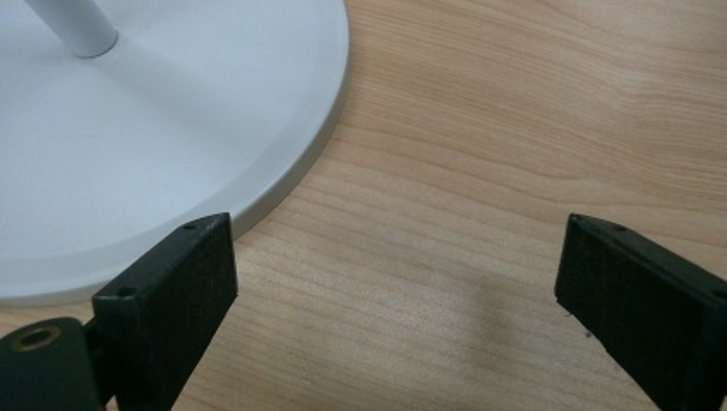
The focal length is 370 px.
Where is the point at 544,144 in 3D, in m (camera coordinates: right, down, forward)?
(0.068, -0.023, 0.140)

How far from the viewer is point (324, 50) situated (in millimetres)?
148

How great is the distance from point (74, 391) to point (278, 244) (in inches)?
3.09

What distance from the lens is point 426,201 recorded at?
5.13 inches

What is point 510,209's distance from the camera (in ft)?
0.42

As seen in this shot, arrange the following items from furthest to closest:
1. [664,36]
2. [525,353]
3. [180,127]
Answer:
[664,36]
[180,127]
[525,353]

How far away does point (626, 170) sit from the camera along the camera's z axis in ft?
0.44

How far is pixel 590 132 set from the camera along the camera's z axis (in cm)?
14.2

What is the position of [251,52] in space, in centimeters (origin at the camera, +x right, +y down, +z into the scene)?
(-4.4, -6.1, 14.8)

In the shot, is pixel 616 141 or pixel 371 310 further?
pixel 616 141

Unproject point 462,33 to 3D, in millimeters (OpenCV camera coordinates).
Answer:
(44, -76, 164)

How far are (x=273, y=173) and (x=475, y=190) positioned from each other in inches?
2.77

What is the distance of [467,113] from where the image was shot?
0.479 ft

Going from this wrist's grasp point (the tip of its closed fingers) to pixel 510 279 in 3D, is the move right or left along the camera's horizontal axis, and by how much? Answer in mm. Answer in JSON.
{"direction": "right", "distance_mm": 38}

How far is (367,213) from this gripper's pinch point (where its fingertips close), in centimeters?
1.8

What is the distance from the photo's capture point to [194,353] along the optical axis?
0.07m

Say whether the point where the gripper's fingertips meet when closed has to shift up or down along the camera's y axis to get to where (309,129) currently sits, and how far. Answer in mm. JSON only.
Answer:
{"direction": "up", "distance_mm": 34}

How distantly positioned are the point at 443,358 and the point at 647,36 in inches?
6.55

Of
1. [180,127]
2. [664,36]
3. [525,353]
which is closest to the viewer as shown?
[525,353]

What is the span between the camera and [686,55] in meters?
0.16

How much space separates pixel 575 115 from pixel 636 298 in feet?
0.33

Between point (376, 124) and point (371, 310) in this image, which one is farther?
point (376, 124)

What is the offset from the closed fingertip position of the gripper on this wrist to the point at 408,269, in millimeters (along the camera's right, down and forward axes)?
(6, 14, 8)

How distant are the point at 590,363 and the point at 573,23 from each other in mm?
144

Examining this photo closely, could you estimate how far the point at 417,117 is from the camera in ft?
0.48
